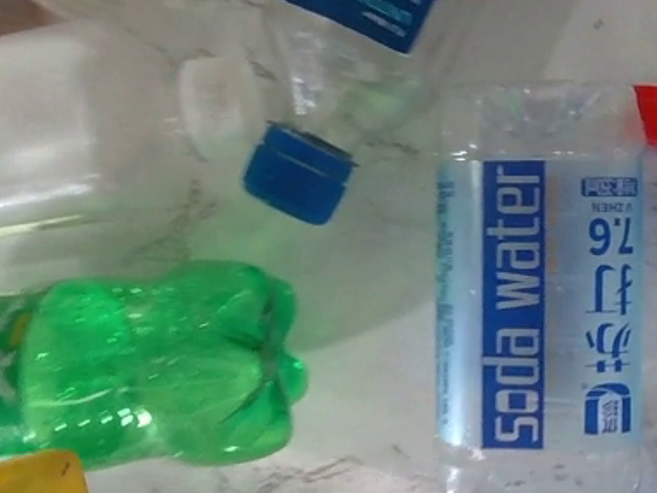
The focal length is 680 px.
- If this photo were mirrored horizontally, would the bottle at pixel (542, 185) appear to the right or left of the blue cap at pixel (297, 173)?
- Left.
- A curtain drawn sideways across the camera's view hides the blue cap at pixel (297, 173) sooner than the bottle at pixel (542, 185). Was it drawn from the right or left?
- Left.
